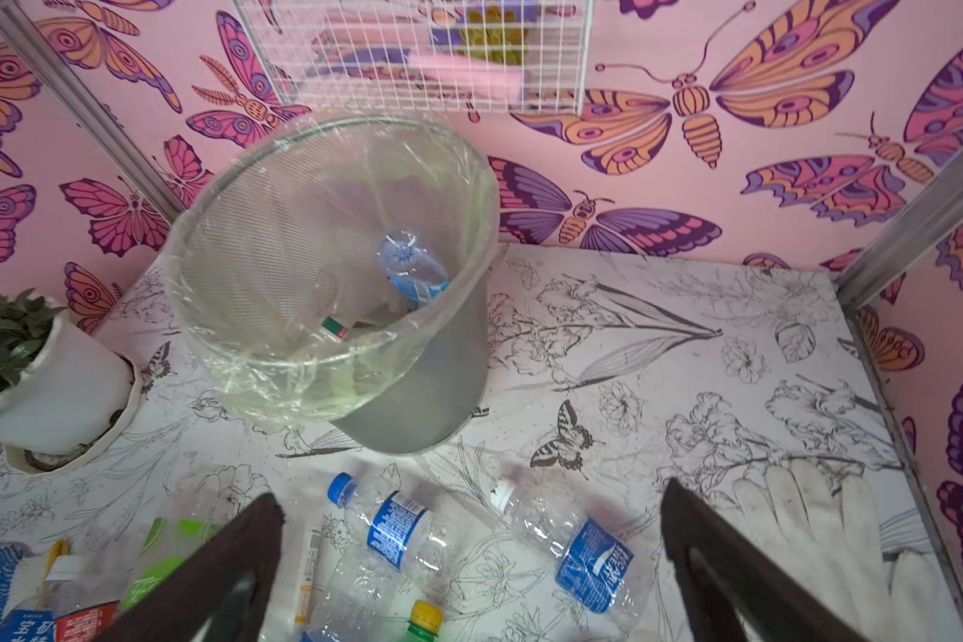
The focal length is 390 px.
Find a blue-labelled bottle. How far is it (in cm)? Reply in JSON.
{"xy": [413, 270], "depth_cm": 42.4}
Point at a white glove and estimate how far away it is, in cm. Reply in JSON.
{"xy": [815, 531], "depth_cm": 40.0}
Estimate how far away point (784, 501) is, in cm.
41.7
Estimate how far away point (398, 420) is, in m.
0.382
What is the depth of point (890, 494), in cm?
41.4
